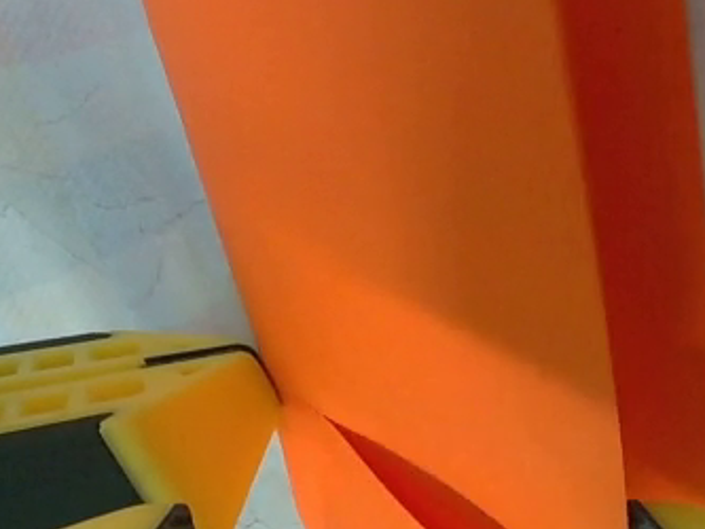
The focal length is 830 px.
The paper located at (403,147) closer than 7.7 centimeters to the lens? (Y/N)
N
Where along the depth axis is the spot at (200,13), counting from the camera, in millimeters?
Around 134 millimeters
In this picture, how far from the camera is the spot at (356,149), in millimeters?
Around 117 millimeters
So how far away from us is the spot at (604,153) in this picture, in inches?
Around 3.4 inches
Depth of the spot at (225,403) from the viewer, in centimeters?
Around 15.6 centimeters
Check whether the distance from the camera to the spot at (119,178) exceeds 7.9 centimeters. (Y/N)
Y
